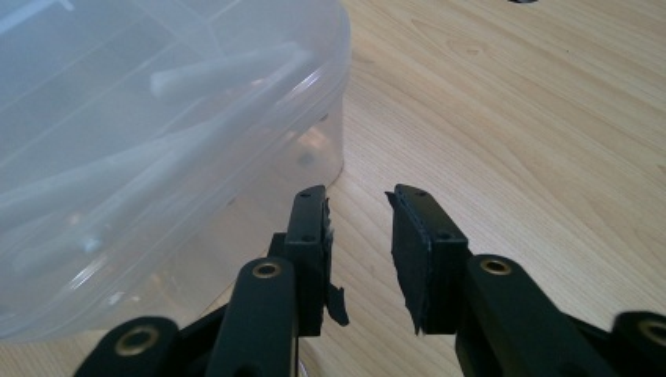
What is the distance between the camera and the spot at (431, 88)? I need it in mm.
273 mm from the camera.
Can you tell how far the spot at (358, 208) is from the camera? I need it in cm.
Looks like 23.4 cm.
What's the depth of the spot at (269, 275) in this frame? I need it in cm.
Its depth is about 6.8 cm.
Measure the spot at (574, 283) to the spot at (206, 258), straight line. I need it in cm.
Straight line: 21.7 cm.
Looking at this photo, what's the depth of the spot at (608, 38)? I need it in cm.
It's about 28.6 cm away.
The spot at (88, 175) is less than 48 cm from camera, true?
yes
